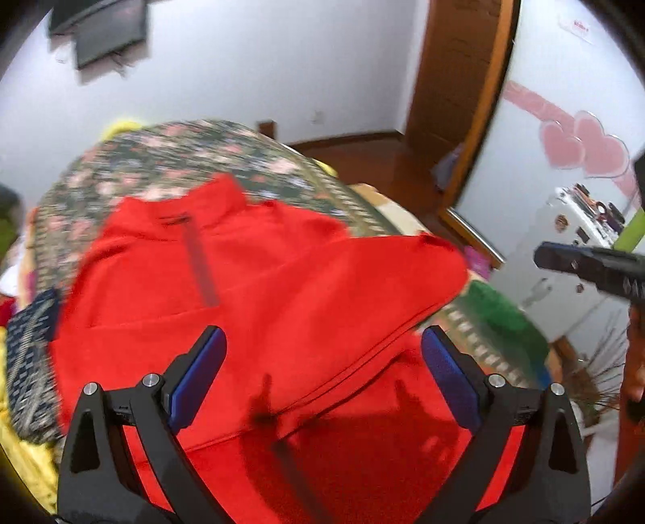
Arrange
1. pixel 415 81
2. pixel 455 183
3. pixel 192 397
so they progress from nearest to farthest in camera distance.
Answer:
1. pixel 192 397
2. pixel 455 183
3. pixel 415 81

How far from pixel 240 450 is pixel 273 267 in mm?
201

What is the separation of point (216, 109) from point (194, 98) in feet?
0.52

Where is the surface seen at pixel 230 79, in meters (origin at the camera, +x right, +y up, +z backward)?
(-0.528, 1.018, -1.059)

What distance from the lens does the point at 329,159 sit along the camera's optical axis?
1.65 metres

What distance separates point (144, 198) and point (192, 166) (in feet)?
0.44

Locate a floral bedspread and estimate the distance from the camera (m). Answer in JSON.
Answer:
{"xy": [169, 153], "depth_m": 0.483}

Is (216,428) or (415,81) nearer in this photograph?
(216,428)

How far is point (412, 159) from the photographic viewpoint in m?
1.82

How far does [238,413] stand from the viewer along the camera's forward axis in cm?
17.5

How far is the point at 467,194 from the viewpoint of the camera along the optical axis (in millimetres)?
1085

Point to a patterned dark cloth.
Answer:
(28, 343)

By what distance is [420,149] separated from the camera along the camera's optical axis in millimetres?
1869

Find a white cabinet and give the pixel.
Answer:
(564, 238)

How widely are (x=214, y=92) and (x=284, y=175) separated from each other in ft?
3.72

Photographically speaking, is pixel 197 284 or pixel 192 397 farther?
pixel 197 284

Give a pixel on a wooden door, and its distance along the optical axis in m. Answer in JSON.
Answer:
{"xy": [456, 81], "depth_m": 1.264}

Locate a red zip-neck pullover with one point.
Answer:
(258, 282)

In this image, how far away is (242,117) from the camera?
128.4 cm

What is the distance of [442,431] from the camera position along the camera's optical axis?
15.5 centimetres

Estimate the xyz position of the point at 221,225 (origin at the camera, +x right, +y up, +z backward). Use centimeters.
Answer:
(-13.5, 4.4, -30.5)

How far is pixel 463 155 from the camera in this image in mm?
968
